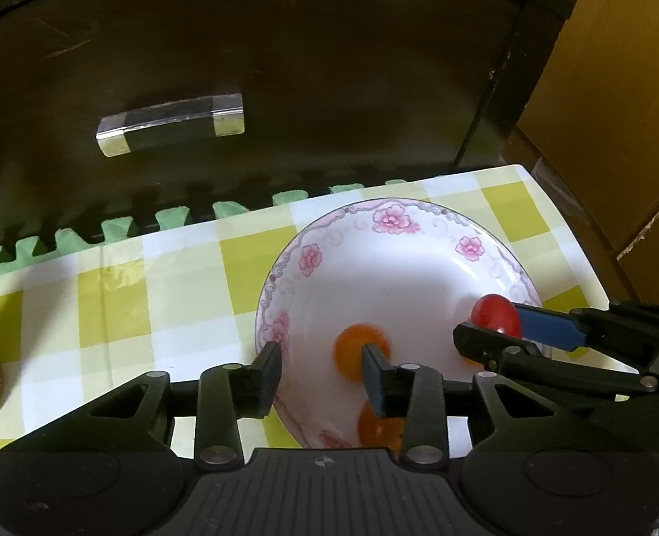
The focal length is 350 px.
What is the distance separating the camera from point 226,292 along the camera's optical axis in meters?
0.22

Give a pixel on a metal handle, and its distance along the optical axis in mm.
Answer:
(169, 124), 171 mm

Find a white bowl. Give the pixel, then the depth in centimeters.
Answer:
(392, 221), 23.3 centimeters

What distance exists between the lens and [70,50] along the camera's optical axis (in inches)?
4.80

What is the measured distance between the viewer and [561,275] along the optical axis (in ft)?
0.84

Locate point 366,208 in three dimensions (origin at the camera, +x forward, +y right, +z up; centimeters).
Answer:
(22.6, 2.4, 3.8)

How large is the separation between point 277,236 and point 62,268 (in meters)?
0.17

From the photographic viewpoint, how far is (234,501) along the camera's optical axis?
4.7 centimetres

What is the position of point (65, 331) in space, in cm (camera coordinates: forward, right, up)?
(18.7, -17.9, -4.3)

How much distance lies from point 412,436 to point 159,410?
60 millimetres

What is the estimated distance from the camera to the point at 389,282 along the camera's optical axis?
229mm

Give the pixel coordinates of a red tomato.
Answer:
(495, 314)

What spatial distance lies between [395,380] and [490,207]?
227mm

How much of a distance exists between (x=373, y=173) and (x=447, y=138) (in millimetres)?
69

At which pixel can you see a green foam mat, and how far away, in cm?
[118,230], 22.9 cm

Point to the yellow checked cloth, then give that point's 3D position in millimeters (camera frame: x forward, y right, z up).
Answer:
[183, 291], at (216, -95, -15)

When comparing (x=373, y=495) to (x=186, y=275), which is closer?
(x=373, y=495)

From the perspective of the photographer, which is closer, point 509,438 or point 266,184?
point 509,438

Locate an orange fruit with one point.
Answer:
(362, 352)

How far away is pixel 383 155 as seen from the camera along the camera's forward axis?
0.26 metres

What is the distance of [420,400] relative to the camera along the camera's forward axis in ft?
0.27

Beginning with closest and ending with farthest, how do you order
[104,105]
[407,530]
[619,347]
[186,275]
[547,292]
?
[407,530]
[619,347]
[104,105]
[186,275]
[547,292]

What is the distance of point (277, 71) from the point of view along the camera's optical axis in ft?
0.59
